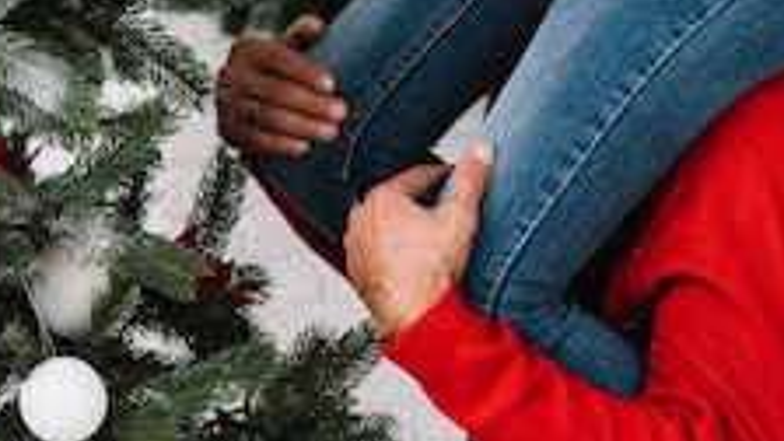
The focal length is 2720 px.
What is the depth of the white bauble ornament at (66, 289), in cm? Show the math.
Opposite edges: (70, 254), (70, 339)
Physical span ≈ 5.0 cm
Span in the image = 339 - 254 = 85 px
Distance from the camera = focal length * physical span / span in the image = 2720 * 5.0 / 85 = 160.0 cm
